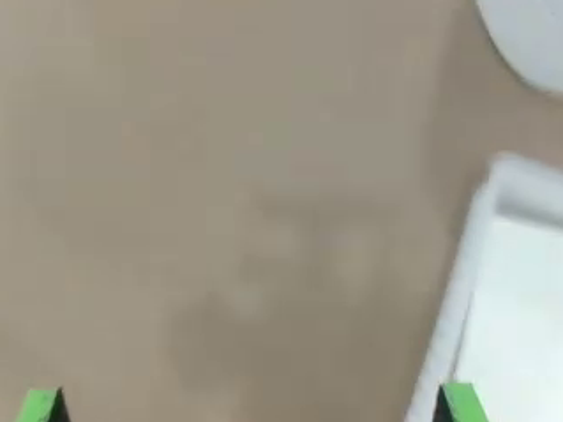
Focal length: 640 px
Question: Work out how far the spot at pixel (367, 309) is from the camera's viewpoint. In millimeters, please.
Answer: Roughly 397 millimeters from the viewpoint.

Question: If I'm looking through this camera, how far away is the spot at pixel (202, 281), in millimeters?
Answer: About 401 millimeters.

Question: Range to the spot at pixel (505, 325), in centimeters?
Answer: Looks like 39.3 centimeters.

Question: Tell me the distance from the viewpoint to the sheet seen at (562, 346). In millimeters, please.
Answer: 391 millimeters.

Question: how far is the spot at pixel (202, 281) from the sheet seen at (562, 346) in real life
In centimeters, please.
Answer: My estimate is 24.0 centimeters.

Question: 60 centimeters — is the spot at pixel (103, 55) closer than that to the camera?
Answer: Yes.

